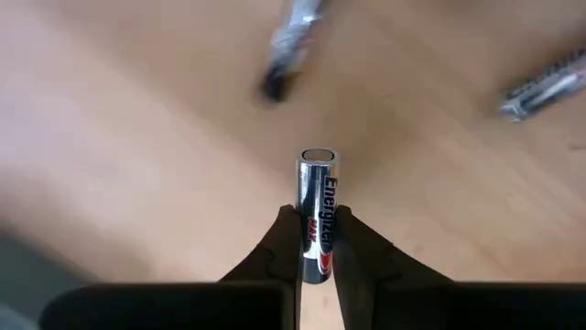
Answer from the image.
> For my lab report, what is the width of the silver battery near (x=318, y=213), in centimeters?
1.0 cm
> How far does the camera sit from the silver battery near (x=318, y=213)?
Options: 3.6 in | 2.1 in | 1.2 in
3.6 in
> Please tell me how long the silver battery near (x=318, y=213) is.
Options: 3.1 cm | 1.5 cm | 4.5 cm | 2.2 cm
4.5 cm
